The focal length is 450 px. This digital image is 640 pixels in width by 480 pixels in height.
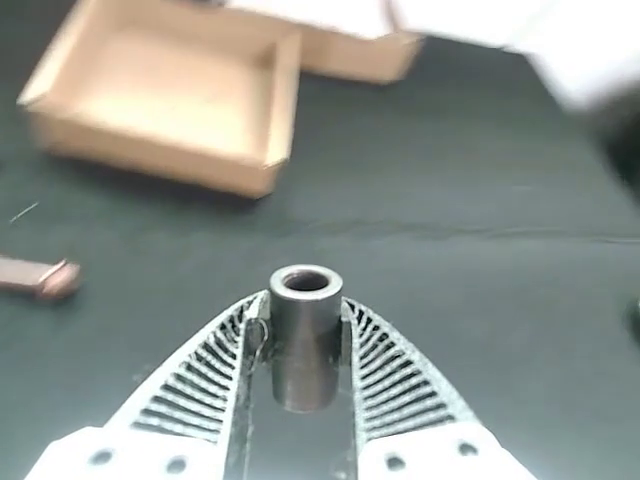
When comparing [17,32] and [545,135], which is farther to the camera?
[545,135]

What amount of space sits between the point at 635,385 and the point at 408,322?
0.662 feet

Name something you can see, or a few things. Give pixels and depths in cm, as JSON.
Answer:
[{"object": "cardboard box", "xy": [151, 155], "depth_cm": 32.3}, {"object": "sleeve", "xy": [305, 345], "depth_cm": 12.0}]

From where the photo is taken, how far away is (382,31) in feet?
1.54

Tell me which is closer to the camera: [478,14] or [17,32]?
[17,32]

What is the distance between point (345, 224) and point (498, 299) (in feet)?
0.46

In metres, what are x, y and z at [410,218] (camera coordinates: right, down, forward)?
(0.081, -0.014, 0.390)

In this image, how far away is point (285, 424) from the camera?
0.880ft

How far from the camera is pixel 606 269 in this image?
43.1 centimetres

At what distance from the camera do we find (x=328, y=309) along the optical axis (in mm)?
118

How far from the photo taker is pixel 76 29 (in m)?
0.32

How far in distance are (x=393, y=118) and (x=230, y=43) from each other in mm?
172

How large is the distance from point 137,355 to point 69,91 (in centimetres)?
20.0

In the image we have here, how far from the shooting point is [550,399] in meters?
0.33

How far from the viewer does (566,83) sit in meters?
0.66

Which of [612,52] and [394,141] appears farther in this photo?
[612,52]

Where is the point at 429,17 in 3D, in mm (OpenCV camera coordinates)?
(139, -267, 561)

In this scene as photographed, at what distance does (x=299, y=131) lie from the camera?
0.41 meters
